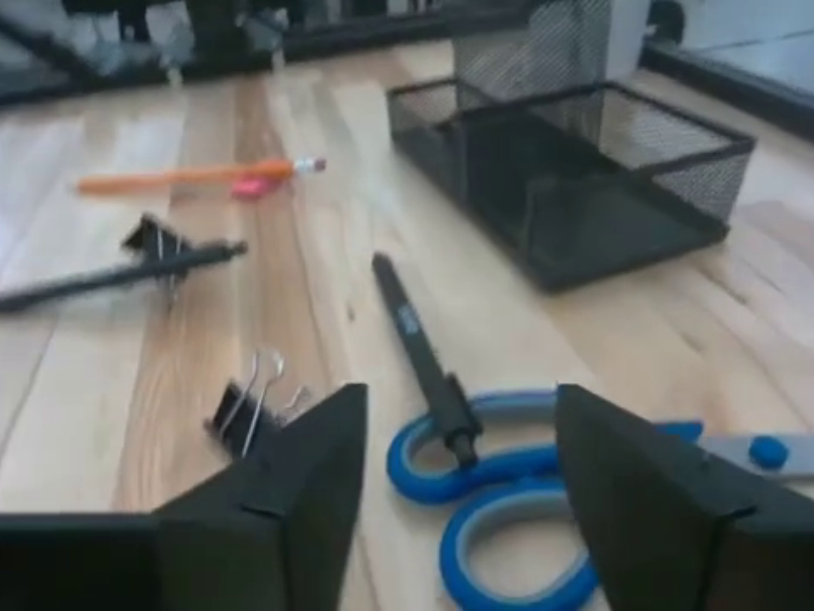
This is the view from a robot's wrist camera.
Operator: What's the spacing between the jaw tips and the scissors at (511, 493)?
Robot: That's about 6.3 cm.
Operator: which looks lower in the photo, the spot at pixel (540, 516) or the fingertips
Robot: The spot at pixel (540, 516) is lower in the photo.
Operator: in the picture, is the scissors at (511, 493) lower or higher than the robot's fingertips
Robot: The scissors at (511, 493) is lower in the picture.
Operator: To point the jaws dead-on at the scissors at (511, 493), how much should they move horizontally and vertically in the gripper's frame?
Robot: You'd move 1.8 cm to the right and 5.0 cm down.
